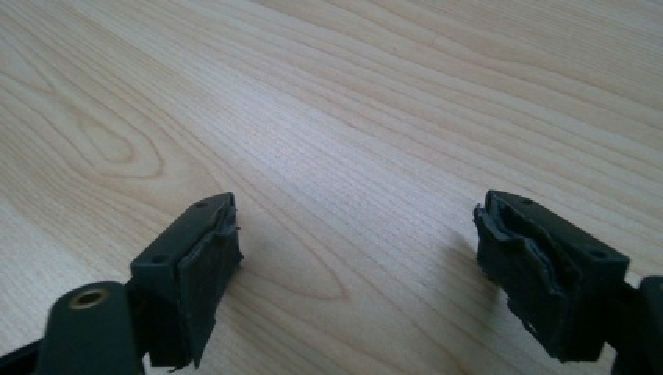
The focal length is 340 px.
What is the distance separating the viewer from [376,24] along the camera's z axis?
16.1 centimetres

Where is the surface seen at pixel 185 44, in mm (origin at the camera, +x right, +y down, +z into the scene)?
(-66, -66, 154)

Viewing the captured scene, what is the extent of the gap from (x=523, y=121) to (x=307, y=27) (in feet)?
0.34

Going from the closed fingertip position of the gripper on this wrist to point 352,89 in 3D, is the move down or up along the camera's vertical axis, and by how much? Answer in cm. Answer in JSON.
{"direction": "up", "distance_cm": 4.9}

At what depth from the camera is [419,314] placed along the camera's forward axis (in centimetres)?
9.6

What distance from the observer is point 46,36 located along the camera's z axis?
6.14 inches

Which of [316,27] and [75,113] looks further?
[316,27]

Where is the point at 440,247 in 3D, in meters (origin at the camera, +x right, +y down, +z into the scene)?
(0.035, 0.019, 0.106)

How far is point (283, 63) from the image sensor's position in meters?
0.15

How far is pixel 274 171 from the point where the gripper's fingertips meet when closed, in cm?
3.3

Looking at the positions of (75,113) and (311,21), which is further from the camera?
(311,21)

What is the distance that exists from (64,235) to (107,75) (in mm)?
73

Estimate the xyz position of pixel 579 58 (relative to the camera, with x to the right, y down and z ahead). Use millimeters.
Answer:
(111, -58, 150)

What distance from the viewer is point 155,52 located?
0.15m

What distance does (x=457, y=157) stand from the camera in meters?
0.12

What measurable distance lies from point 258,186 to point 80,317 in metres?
0.07

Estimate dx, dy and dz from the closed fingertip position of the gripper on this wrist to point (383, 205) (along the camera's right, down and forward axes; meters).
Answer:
(0.009, -0.003, 0.001)

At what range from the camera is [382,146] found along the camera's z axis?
126 mm

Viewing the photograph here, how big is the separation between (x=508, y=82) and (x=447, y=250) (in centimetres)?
8.4

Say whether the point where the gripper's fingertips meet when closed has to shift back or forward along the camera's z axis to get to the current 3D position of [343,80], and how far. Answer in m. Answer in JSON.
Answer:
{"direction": "forward", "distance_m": 0.030}

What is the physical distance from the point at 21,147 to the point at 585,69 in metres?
0.23

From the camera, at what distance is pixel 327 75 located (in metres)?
0.14

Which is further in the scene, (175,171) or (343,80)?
(343,80)

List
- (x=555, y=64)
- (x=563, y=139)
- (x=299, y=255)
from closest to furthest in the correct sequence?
1. (x=299, y=255)
2. (x=563, y=139)
3. (x=555, y=64)

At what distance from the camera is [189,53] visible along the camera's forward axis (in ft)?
0.49

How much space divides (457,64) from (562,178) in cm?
6.4

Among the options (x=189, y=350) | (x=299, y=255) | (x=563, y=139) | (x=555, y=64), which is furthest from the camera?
(x=555, y=64)
